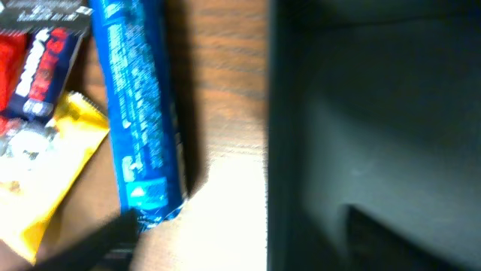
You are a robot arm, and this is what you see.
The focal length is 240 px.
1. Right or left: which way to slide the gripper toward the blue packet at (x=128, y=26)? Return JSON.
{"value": "left"}
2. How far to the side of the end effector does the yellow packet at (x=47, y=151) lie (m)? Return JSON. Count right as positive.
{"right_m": -0.145}
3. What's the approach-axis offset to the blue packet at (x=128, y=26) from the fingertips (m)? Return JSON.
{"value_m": 0.073}
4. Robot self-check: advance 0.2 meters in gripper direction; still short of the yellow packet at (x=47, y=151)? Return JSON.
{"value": false}
